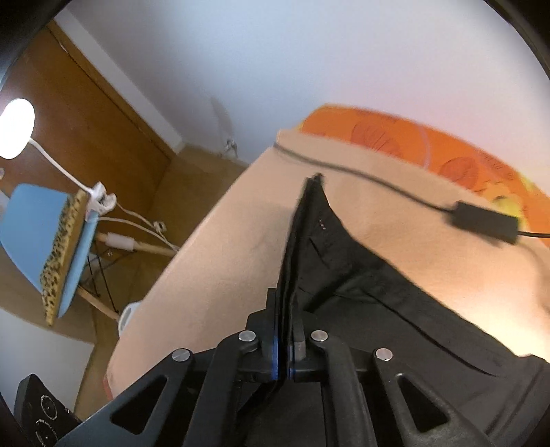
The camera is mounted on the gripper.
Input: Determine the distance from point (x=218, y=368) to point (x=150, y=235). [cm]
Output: about 99.6 cm
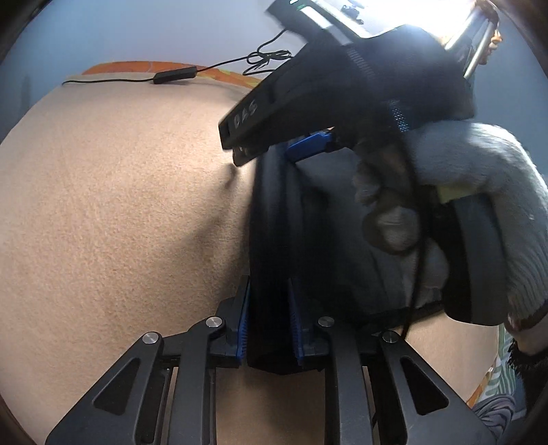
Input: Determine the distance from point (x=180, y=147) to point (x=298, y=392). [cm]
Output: about 21.2 cm
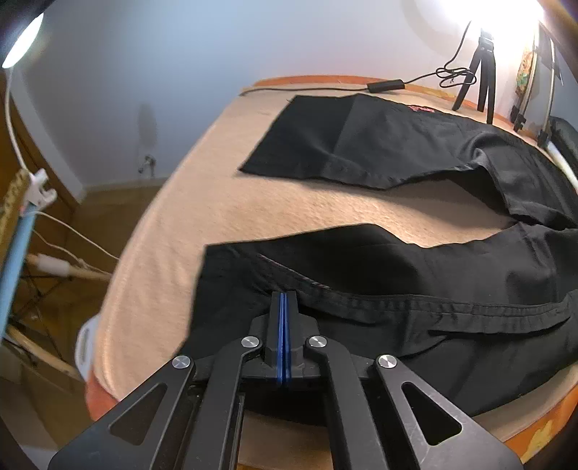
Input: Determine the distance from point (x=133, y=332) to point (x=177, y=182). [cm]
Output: about 15.1 cm
